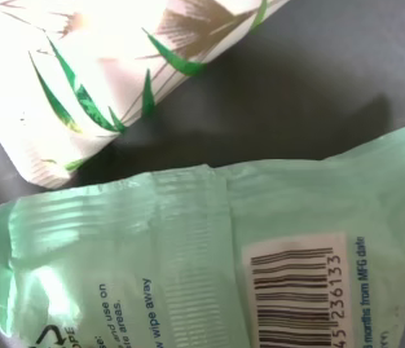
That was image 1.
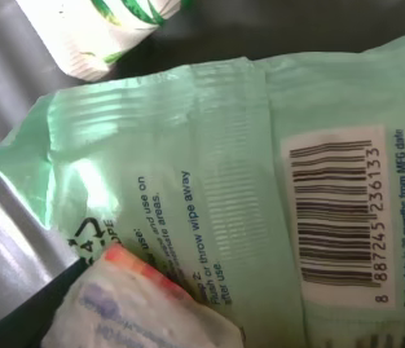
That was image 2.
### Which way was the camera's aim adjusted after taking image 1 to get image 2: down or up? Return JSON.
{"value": "down"}

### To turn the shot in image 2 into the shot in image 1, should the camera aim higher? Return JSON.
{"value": "yes"}

